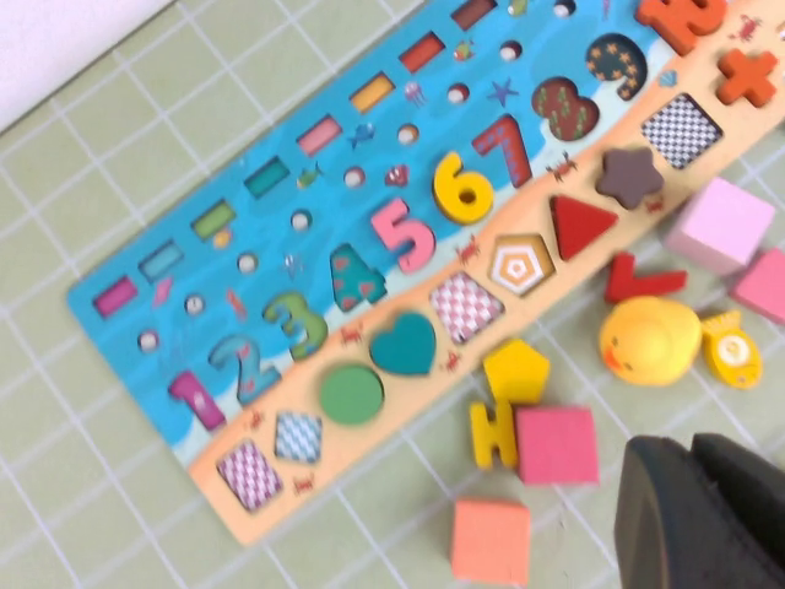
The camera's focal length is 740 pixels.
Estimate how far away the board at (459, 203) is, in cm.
44.8
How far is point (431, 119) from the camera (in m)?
0.447
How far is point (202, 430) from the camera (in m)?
0.425
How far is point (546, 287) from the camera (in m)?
0.425
